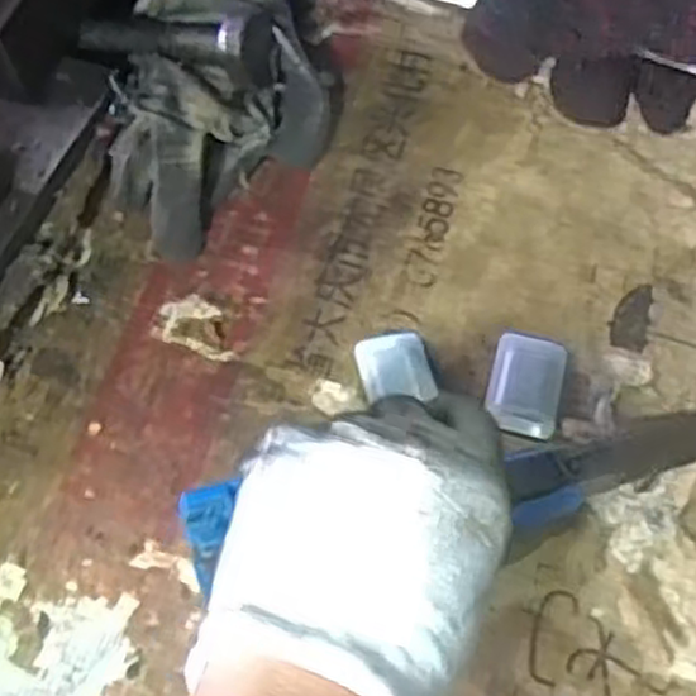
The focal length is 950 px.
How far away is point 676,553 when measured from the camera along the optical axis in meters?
0.329

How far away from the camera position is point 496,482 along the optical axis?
0.261 meters

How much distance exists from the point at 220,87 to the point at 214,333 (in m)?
0.110

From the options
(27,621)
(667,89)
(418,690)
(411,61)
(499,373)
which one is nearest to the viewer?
(418,690)

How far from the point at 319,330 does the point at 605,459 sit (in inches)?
4.53

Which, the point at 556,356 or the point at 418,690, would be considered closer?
the point at 418,690

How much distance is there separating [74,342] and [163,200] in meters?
0.066

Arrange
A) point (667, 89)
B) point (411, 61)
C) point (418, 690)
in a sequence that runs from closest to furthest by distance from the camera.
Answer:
point (418, 690) → point (667, 89) → point (411, 61)

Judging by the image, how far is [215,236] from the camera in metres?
0.389

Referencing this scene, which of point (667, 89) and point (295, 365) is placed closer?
point (667, 89)

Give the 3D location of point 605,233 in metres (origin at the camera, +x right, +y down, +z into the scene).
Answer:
(0.105, -0.047, 0.388)

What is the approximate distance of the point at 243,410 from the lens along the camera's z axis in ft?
1.159

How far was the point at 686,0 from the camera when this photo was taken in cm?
25.4

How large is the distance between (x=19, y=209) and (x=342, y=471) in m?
0.198

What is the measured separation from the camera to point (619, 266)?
381 mm

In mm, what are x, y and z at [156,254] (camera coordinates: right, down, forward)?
(-77, -37, 377)

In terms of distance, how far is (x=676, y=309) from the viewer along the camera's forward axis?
0.373 meters

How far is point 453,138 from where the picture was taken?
16.06 inches

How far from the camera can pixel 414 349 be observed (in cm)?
36.4

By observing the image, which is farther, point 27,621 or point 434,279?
point 434,279

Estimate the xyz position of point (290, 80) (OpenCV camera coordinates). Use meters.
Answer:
(-0.025, -0.116, 0.403)

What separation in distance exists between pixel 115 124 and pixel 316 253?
0.106m

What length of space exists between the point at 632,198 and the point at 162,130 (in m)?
0.197
